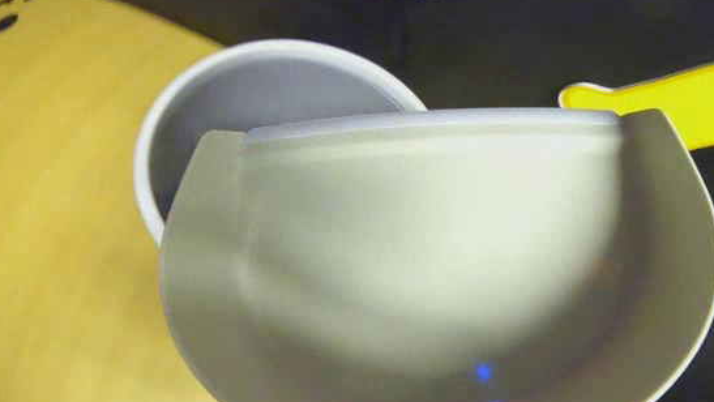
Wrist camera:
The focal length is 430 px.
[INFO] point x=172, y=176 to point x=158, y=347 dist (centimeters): 22.9
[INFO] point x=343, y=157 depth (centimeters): 18.9
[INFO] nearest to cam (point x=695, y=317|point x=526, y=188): point x=695, y=317
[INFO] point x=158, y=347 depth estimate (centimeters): 39.3
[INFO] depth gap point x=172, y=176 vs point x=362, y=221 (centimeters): 11.3
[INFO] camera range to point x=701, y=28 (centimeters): 20.0
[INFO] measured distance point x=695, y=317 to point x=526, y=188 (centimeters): 9.4
